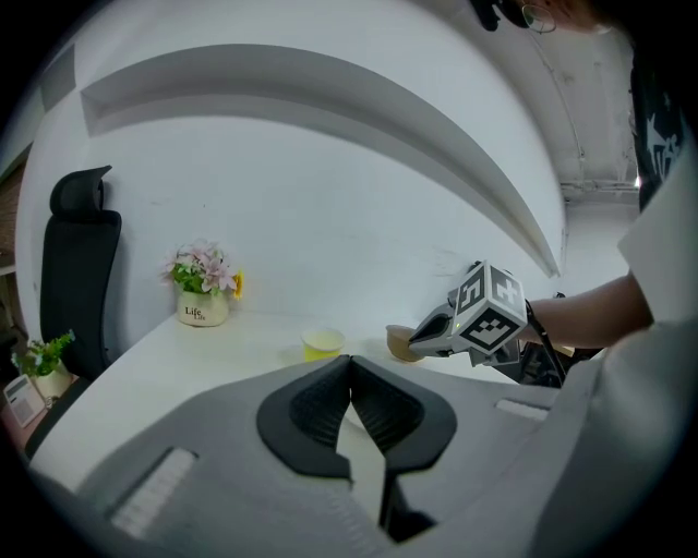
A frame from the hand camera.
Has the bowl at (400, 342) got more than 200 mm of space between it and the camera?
yes
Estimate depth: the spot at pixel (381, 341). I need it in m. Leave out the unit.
0.438
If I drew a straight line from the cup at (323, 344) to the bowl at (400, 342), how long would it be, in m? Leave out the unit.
0.161
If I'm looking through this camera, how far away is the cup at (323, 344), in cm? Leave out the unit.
25.3
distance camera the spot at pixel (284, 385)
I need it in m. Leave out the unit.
0.068
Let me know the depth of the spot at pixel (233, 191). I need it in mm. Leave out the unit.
369
